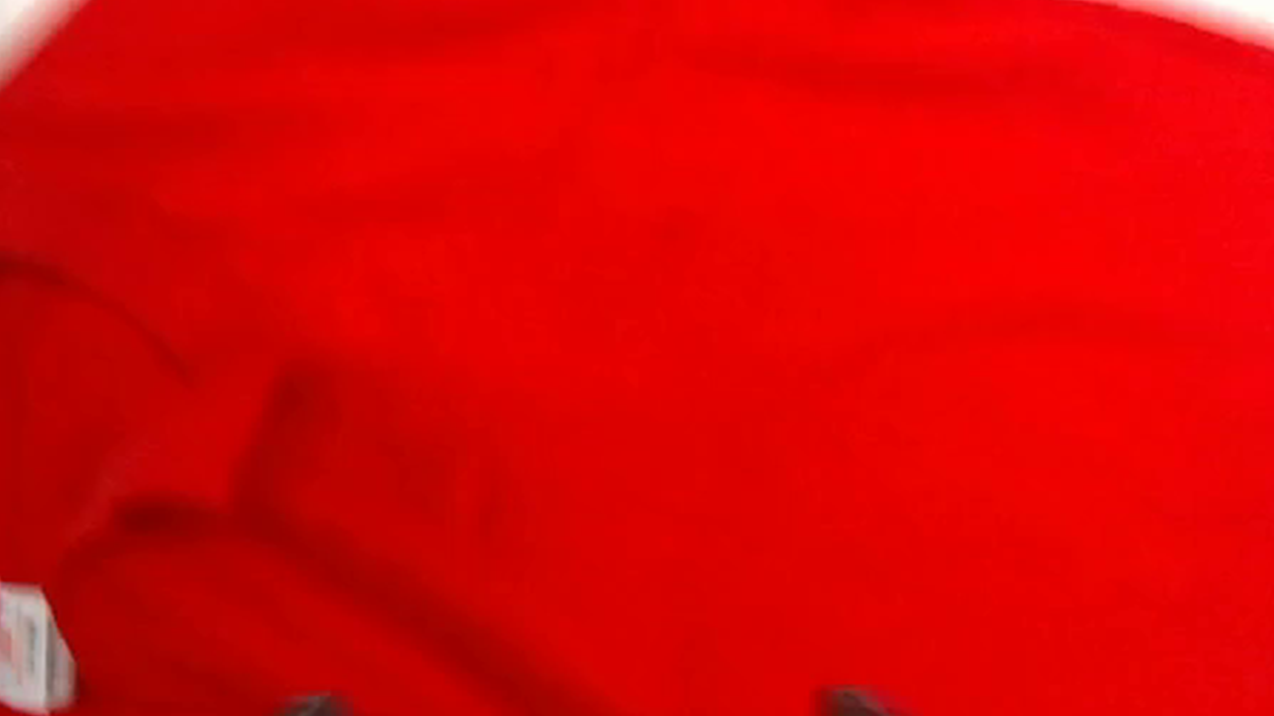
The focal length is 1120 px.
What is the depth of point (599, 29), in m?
0.314
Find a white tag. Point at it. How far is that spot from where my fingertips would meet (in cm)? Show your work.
Where the fingertips would meet: pixel (584, 706), depth ≈ 14.8 cm
White tag: pixel (29, 648), depth ≈ 24.2 cm
Forward = object depth - fingertip depth = 24.2 - 14.8 = 9.4 cm
Right of the fingertips ≈ -12.7 cm
Down from the fingertips ≈ 0.3 cm
Distance = √(forward² + right² + down²) = √(9.4² + (-12.7)² + 0.3²) = 15.8 cm
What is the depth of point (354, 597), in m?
0.275
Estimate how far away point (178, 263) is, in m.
0.272
